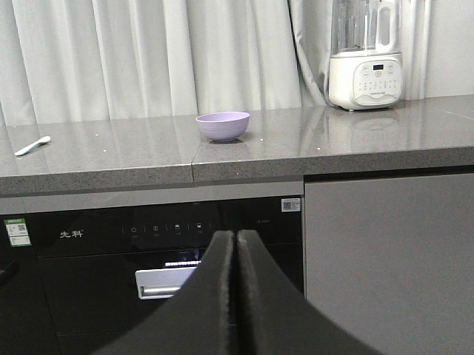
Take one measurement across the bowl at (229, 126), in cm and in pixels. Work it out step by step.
True size ≈ 11.5 cm
Endpoints: (198, 126), (246, 126)
Size in the image = 246 − 198 = 48 px
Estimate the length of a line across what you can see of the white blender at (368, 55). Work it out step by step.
True size ≈ 20.8 cm
Endpoints: (331, 55), (401, 55)
Size in the image = 401 − 331 = 70 px
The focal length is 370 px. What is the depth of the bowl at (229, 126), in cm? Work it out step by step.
Distance from the camera = focal length × true size / size in the image = 370 × 11.5 / 48 = 88.6 cm
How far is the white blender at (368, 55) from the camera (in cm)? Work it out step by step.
Distance from the camera = focal length × true size / size in the image = 370 × 20.8 / 70 = 109.9 cm
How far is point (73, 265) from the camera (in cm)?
83.5
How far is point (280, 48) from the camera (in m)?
1.294
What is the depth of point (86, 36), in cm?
129.5
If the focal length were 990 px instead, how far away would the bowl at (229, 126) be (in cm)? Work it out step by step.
Distance from the camera = focal length × true size / size in the image = 990 × 11.5 / 48 = 237.2 cm
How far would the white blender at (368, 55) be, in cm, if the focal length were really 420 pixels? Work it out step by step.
Distance from the camera = focal length × true size / size in the image = 420 × 20.8 / 70 = 124.8 cm
